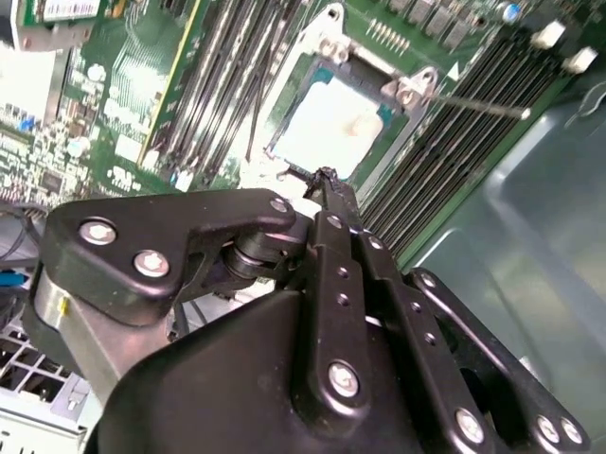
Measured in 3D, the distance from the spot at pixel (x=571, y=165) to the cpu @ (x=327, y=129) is 11.6 cm.
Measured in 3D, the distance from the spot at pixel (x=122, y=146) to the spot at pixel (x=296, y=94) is 10.5 cm.
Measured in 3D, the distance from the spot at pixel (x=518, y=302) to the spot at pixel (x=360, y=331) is 11.5 cm.
